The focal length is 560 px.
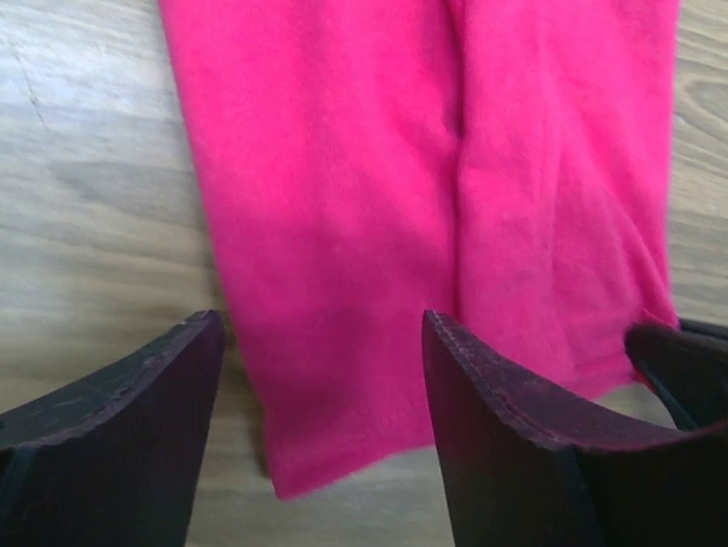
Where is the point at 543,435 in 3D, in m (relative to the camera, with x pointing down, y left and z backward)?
(0.020, -0.023, -0.071)

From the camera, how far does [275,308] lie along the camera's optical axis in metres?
0.162

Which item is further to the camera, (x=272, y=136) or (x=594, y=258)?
(x=594, y=258)

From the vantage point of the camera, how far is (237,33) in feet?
0.489

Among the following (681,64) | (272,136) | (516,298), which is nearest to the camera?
(272,136)

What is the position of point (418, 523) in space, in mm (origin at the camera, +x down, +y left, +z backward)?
(88, -19, -197)

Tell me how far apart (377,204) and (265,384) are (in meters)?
0.063

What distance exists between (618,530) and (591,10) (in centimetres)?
18.0

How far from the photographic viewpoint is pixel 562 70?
0.607ft

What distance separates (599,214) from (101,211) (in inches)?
6.17

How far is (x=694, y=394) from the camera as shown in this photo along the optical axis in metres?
0.188

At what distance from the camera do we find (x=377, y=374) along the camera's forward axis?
177 mm

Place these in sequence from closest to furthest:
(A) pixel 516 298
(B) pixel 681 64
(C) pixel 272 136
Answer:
(C) pixel 272 136, (A) pixel 516 298, (B) pixel 681 64

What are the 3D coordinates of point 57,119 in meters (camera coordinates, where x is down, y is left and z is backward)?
(-0.040, 0.080, -0.141)

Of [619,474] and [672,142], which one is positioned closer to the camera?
[619,474]

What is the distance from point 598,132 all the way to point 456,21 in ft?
0.210

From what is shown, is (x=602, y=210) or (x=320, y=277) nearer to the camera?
(x=320, y=277)

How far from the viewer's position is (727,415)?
17.8 centimetres

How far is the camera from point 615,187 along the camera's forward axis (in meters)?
0.198

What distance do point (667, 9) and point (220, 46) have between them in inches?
6.07

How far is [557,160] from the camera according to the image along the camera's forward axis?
0.600 feet

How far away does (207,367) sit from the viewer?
0.140m

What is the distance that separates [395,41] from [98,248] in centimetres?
10.5
